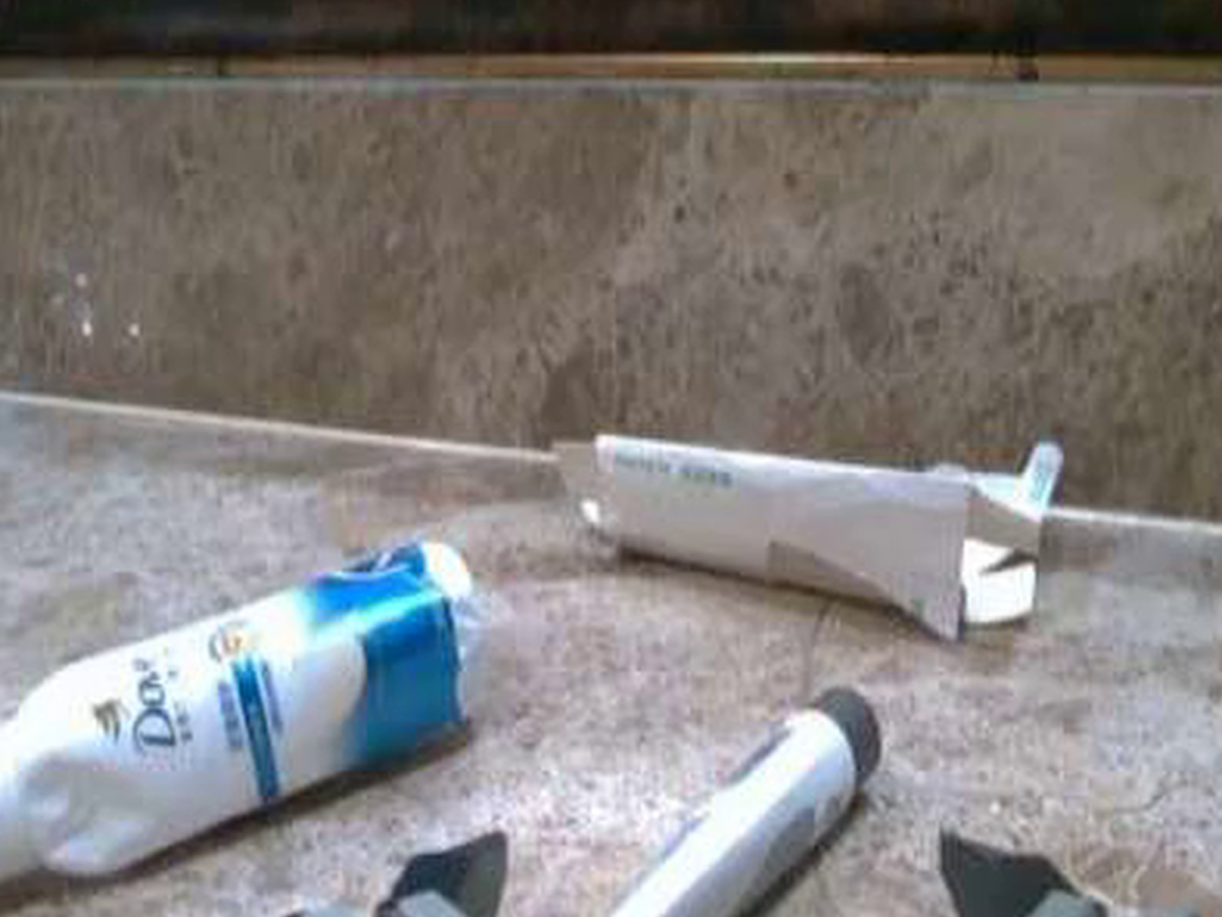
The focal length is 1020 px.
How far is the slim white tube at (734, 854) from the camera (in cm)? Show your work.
True span ≈ 2.4 cm
Opposite edges: (694, 817), (774, 891)
Span in the image = √((774 − 694)² + (891 − 817)²) = 109 px
Depth = focal length × true span / span in the image = 1020 × 2.4 / 109 = 22.5 cm
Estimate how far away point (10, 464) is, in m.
0.466
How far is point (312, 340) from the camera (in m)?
0.475
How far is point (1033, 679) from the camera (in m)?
0.310
